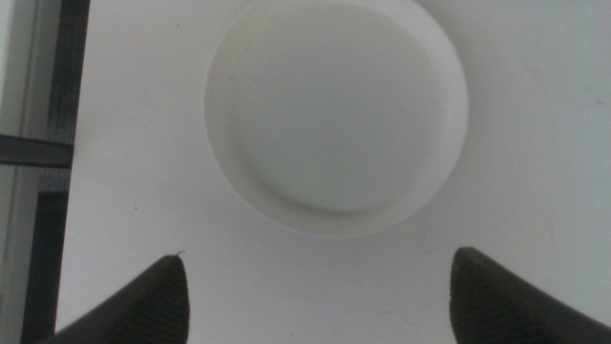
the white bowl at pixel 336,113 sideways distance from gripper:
Right: 0.7 inches.
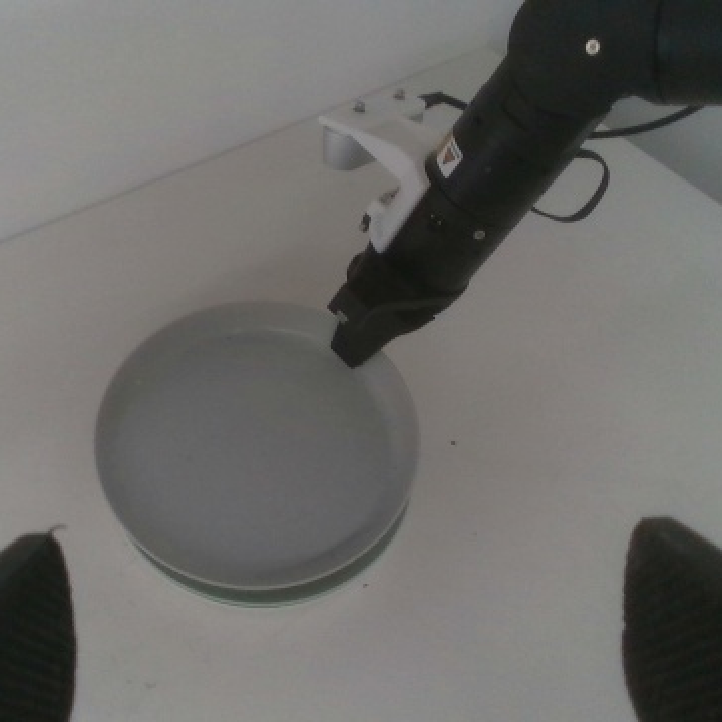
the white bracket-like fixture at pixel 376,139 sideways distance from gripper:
Right: 1.1 inches.
